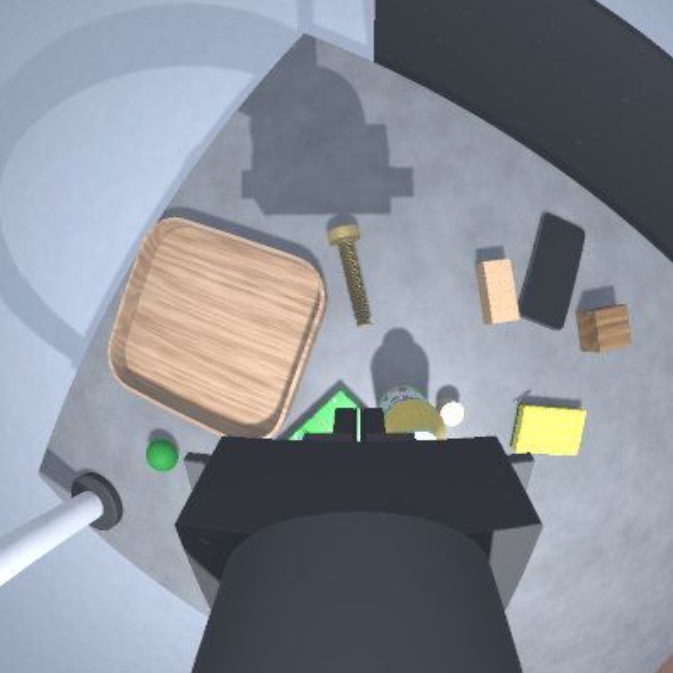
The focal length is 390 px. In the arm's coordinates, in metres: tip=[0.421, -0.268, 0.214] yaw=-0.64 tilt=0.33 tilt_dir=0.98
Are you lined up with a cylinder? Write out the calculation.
Cylinder: pixel (449, 410)
Where the gripper would land: (363, 366)
Gap right in the picture ≈ 0.096 m
Gap up in the picture ≈ -0.047 m
Picture right, in the arm's axes = (cos(yaw), sin(yaw)) = (cos(-0.64), sin(-0.64)) = (0.802, -0.597)
Picture up, in the arm's axes = (-sin(yaw), cos(yaw)) = (0.597, 0.802)
Move = gap right · picture right + gap up · picture up = 0.096 · (0.802, -0.597) + (-0.047) · (0.597, 0.802) = (0.049, -0.095) m
Goal = tip + move = (0.421, -0.268) + (0.049, -0.095) = (0.470, -0.363) m
Length of the move = √(0.049² + (-0.095)²) = 0.107 m
Lined up (within 0.02 m)? 0.107 ≥ 0.02, so no
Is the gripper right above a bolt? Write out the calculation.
Bolt: pixel (350, 269)
Where the gripper would land: (363, 366)
Gap right in the picture ≈ -0.013 m
Gap up in the picture ≈ 0.111 m
Picture right, in the arm's axes = (cos(yaw), sin(yaw)) = (cos(-0.64), sin(-0.64)) = (0.802, -0.597)
Picture up, in the arm's axes = (-sin(yaw), cos(yaw)) = (0.597, 0.802)
Move = gap right · picture right + gap up · picture up = -0.013 · (0.802, -0.597) + 0.111 · (0.597, 0.802) = (0.056, 0.097) m
Goal = tip + move = (0.421, -0.268) + (0.056, 0.097) = (0.477, -0.171) m
Length of the move = √(0.056² + 0.097²) = 0.112 m
Lined up (within 0.02 m)? 0.112 ≥ 0.02, so no
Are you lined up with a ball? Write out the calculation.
Ball: pixel (162, 456)
Where the gripper would land: (363, 366)
Gap right in the picture ≈ -0.243 m
Gap up in the picture ≈ -0.115 m
Picture right, in the arm's axes = (cos(yaw), sin(yaw)) = (cos(-0.64), sin(-0.64)) = (0.802, -0.597)
Picture up, in the arm's axes = (-sin(yaw), cos(yaw)) = (0.597, 0.802)
Move = gap right · picture right + gap up · picture up = -0.243 · (0.802, -0.597) + (-0.115) · (0.597, 0.802) = (-0.264, 0.053) m
Goal = tip + move = (0.421, -0.268) + (-0.264, 0.053) = (0.157, -0.215) m
Length of the move = √((-0.264)² + 0.053²) = 0.269 m
Lined up (within 0.02 m)? 0.269 ≥ 0.02, so no
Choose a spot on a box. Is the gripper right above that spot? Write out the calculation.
Box: pixel (497, 291)
Where the gripper would land: (363, 366)
Gap right in the picture ≈ 0.152 m
Gap up in the picture ≈ 0.084 m
Picture right, in the arm's axes = (cos(yaw), sin(yaw)) = (cos(-0.64), sin(-0.64)) = (0.802, -0.597)
Picture up, in the arm's axes = (-sin(yaw), cos(yaw)) = (0.597, 0.802)
Move = gap right · picture right + gap up · picture up = 0.152 · (0.802, -0.597) + 0.084 · (0.597, 0.802) = (0.172, -0.023) m
Goal = tip + move = (0.421, -0.268) + (0.172, -0.023) = (0.593, -0.291) m
Length of the move = √(0.172² + (-0.023)²) = 0.174 m
Lined up (within 0.02 m)? 0.174 ≥ 0.02, so no
